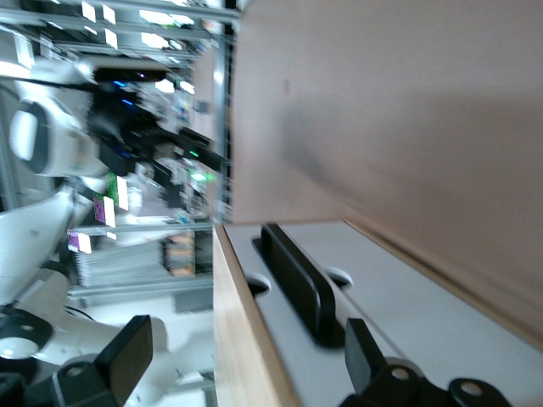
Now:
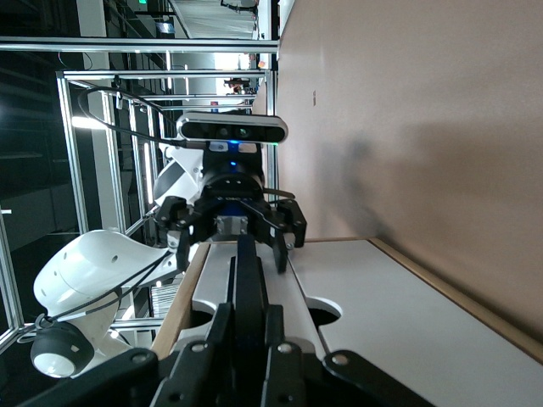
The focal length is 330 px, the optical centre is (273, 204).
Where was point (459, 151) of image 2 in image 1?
[429, 163]
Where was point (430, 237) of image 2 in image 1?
[401, 220]
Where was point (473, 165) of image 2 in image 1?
[438, 175]
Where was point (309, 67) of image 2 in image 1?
[281, 55]
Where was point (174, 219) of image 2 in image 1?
moved
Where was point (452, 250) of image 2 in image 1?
[418, 230]
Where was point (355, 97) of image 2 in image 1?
[335, 98]
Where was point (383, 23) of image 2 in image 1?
[370, 47]
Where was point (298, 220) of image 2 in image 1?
moved
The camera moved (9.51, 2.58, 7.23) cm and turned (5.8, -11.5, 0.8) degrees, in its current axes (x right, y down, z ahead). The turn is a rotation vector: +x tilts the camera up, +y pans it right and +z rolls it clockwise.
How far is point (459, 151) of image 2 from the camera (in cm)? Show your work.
Match in image 1: (429, 163)
Lens distortion: small
Without the rotation = (429, 163) rotated by (-5.8, 11.5, -0.8) degrees = (518, 191)
Disparity in x = 518 − 459 = 59 px
Pixels from centre = 518 − 273 = 245 px
Depth = (focal length × move right − pixels from centre × move ahead) ÷ disparity = (330 × 9.51 − 245 × 7.23) ÷ 59 = (3138.3 − 1771.35) ÷ 59 = 1366.95 ÷ 59 = 23.2 cm
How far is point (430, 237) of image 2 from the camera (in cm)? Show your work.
Match in image 1: (401, 220)
Lens distortion: small
Without the rotation = (401, 220) rotated by (-5.8, 11.5, -0.8) degrees = (487, 255)
Disparity in x = 487 − 430 = 57 px
Pixels from centre = 487 − 273 = 214 px
Depth = (focal length × move right − pixels from centre × move ahead) ÷ disparity = (330 × 9.51 − 214 × 7.23) ÷ 57 = (3138.3 − 1547.22) ÷ 57 = 1591.08 ÷ 57 = 27.9 cm
